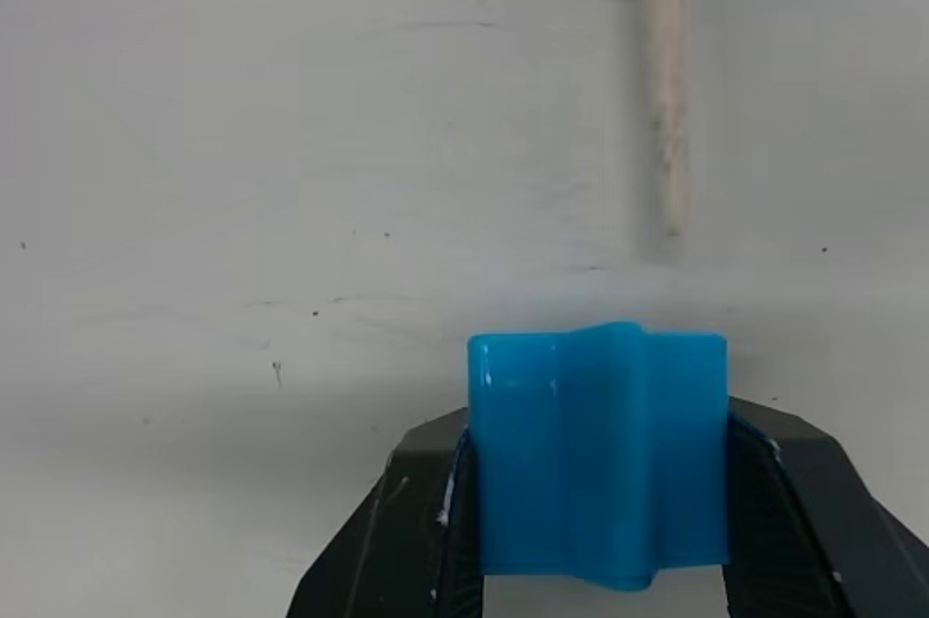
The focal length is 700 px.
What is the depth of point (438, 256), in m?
0.108
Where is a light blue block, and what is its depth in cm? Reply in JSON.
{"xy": [595, 431], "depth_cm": 8.1}
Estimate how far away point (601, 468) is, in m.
0.080
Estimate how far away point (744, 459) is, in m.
0.078
